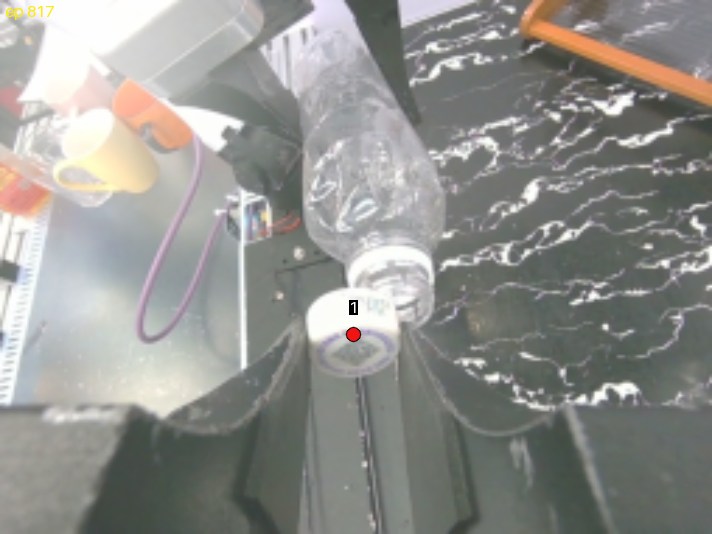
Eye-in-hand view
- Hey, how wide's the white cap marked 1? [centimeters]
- Somewhere near 2.7 centimetres.
